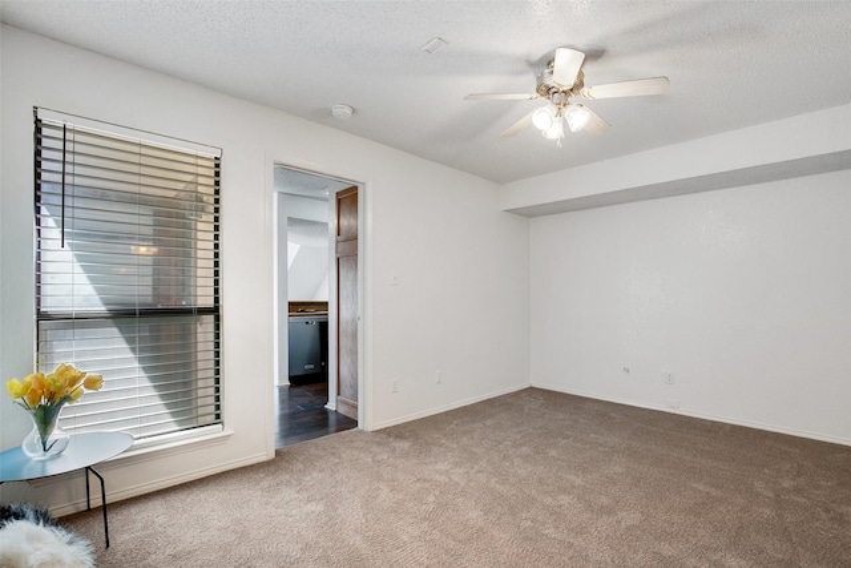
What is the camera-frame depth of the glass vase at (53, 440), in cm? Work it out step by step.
Edge pixels: (21, 443), (69, 443)
Actual size across the line of sight ≈ 22.2 cm
Apparent size = 69 - 21 = 48 px
Focal length ≈ 400 px
Depth = focal length × actual size / apparent size = 400 × 22.2 / 48 = 185.0 cm
